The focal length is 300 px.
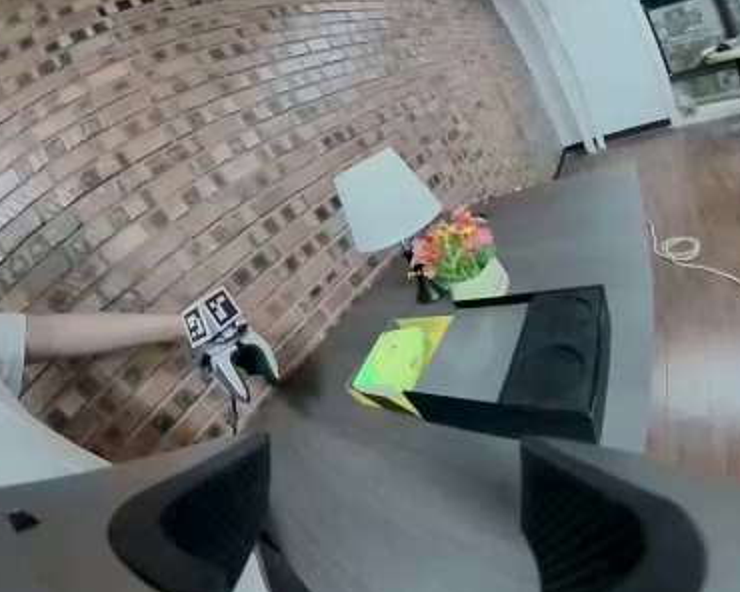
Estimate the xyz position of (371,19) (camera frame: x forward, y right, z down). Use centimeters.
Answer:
(113.2, -1.2, -131.4)

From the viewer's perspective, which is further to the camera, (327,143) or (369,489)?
(327,143)

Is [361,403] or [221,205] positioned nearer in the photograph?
[361,403]

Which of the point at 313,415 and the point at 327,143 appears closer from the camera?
the point at 313,415

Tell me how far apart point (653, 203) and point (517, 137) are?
3.628ft

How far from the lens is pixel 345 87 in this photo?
1.021 meters

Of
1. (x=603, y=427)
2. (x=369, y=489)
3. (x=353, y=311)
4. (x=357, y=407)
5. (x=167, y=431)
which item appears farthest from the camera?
(x=353, y=311)

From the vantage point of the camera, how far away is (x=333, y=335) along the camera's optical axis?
2.960ft

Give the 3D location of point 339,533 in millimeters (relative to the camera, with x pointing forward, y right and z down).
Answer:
(356, -46, 329)

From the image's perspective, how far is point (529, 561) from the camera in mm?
213

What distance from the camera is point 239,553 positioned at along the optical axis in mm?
63

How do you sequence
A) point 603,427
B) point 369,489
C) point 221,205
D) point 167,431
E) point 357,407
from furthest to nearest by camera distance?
point 221,205
point 167,431
point 357,407
point 369,489
point 603,427

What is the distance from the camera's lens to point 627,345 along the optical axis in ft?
1.085

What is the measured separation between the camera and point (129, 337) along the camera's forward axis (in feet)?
1.605

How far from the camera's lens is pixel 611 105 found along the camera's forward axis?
7.198 ft

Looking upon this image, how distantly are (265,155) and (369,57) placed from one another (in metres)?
0.744

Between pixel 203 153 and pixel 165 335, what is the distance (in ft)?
1.647

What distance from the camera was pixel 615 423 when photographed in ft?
0.888

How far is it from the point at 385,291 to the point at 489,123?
155.0 cm

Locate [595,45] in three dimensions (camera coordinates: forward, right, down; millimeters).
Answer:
(1902, 2087, -2386)

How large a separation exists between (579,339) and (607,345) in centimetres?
5.9

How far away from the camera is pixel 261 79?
2.679 feet

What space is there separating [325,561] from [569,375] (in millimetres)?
390
